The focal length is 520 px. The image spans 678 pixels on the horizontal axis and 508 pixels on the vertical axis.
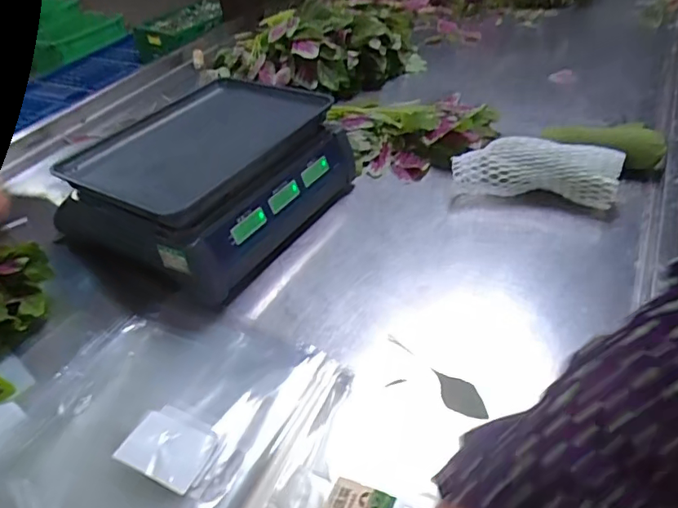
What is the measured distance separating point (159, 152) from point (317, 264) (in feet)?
1.630

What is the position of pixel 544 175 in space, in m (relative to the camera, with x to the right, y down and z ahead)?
(0.285, -0.109, 0.718)

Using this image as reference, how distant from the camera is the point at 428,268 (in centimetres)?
66.7

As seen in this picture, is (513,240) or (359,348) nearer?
(359,348)

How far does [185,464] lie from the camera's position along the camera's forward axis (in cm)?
47.3

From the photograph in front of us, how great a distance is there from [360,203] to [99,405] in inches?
17.50

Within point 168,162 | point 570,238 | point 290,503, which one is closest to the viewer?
point 290,503

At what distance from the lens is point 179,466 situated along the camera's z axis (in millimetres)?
472

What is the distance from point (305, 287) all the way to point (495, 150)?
33.8 centimetres

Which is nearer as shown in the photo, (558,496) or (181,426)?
(558,496)

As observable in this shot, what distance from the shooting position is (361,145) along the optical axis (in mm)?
869

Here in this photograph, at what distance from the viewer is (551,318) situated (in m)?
0.589

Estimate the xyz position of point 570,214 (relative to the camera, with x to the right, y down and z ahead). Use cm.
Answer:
(32.3, -5.5, 72.4)

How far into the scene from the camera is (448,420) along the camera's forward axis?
505mm

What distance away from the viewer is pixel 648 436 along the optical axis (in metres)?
0.272

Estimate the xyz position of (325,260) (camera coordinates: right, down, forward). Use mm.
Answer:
(-17, 9, 696)

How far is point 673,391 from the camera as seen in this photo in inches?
10.73

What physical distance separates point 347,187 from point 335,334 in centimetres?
28.1

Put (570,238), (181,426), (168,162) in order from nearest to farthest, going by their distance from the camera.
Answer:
1. (181,426)
2. (570,238)
3. (168,162)

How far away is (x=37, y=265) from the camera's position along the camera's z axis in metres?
0.666

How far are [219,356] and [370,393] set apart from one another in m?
0.174

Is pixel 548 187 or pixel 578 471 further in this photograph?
pixel 548 187

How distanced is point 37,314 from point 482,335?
530 millimetres
